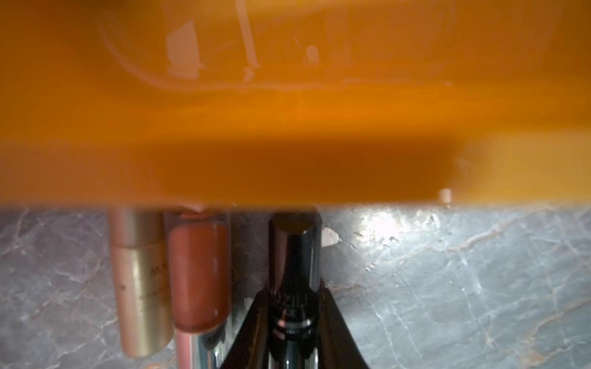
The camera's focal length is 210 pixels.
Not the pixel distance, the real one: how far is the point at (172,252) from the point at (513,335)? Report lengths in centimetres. 15.7
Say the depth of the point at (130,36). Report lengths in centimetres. 7.0
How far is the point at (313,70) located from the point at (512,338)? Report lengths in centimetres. 14.7
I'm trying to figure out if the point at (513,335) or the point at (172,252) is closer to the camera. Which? point at (172,252)
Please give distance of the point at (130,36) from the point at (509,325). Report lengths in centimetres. 19.4
